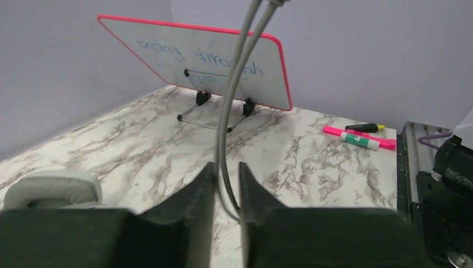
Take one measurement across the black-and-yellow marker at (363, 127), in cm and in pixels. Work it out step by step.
Real size ≈ 10.1 cm
Endpoints: (344, 127), (385, 127)
Size in the image = 385 - 344 = 41 px
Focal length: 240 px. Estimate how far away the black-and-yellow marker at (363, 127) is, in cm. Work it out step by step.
Distance = focal length · real size / size in the image = 240 · 10.1 / 41 = 59.1 cm
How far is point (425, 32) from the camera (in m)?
0.524
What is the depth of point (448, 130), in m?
0.594
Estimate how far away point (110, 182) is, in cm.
44.2
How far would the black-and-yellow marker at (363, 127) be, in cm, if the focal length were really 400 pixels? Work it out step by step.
Distance = focal length · real size / size in the image = 400 · 10.1 / 41 = 98.5 cm
